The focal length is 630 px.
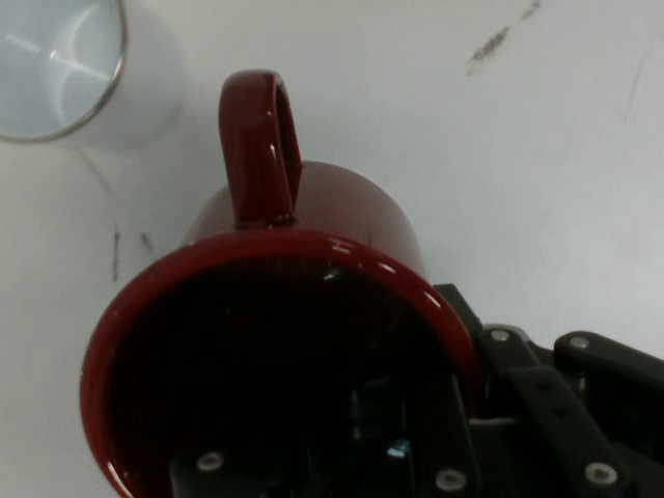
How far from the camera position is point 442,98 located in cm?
31.5

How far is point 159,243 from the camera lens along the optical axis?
336 mm

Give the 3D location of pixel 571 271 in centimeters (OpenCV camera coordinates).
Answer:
(11.8, 1.1, 31.2)

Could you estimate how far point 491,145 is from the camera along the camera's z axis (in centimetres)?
31.4

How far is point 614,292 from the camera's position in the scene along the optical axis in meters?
0.310

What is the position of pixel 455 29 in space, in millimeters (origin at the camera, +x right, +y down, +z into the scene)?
(61, -108, 311)

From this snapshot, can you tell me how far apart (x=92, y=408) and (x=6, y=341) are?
0.244 m

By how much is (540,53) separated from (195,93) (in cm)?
17.4

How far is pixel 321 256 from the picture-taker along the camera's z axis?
0.130m

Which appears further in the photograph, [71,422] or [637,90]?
[71,422]

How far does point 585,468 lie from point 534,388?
25 mm

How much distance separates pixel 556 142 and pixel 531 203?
3.2cm

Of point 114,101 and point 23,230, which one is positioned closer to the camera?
point 114,101

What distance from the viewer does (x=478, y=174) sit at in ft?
1.036

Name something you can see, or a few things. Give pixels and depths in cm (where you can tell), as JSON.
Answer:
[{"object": "white mug", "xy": [58, 68], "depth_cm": 33.8}, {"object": "red mug", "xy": [280, 341]}]

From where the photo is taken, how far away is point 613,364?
0.137 metres

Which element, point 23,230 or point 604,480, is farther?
point 23,230

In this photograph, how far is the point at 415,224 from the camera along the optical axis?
0.321 meters
